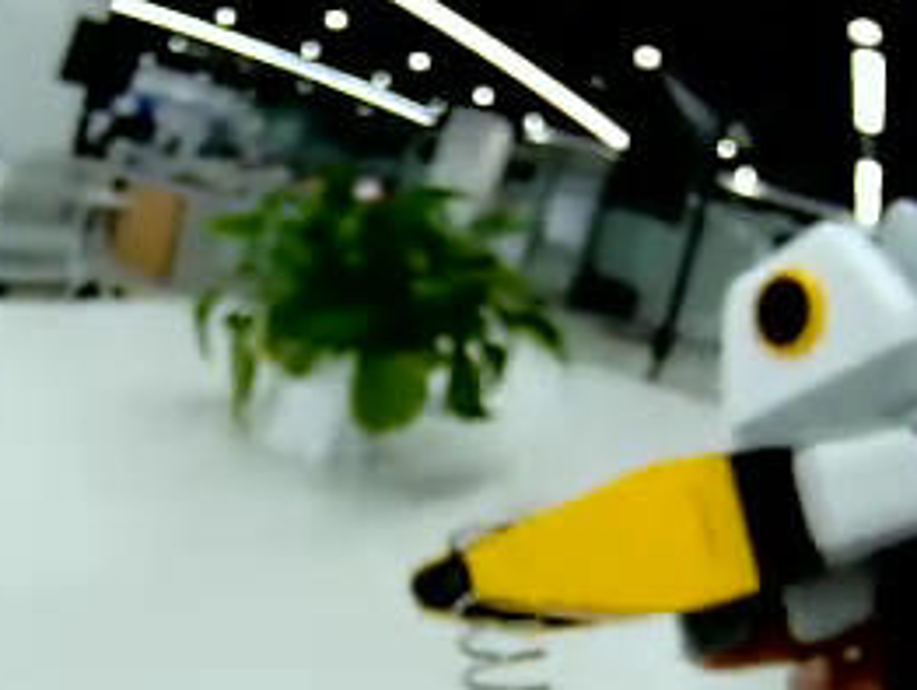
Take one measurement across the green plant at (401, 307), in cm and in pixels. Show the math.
Physical size ≈ 35.6 cm
Opposite edges: (221, 284), (554, 328)
Apparent size = √((554 - 221)² + (328 - 284)²) = 336 px
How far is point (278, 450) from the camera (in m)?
0.740
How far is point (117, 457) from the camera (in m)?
0.606
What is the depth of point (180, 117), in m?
5.087
